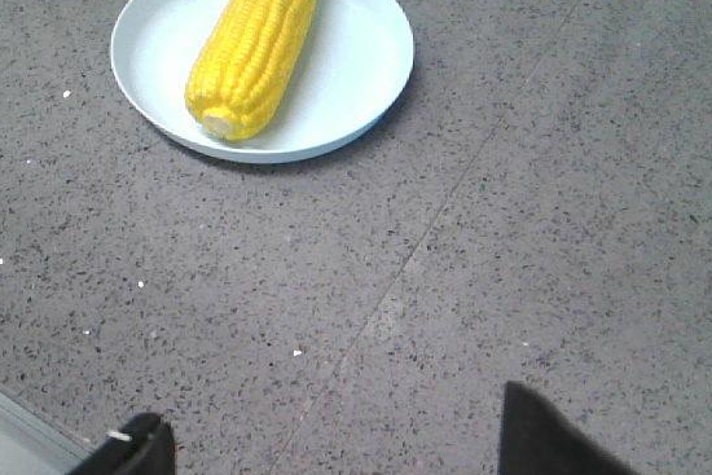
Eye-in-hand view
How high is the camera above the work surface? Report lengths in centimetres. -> 28.3 centimetres
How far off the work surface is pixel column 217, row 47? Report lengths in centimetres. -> 4.5 centimetres
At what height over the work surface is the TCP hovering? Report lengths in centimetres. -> 16.7 centimetres
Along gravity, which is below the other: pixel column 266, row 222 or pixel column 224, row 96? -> Pixel column 266, row 222
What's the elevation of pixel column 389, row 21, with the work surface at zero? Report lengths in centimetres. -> 1.5 centimetres
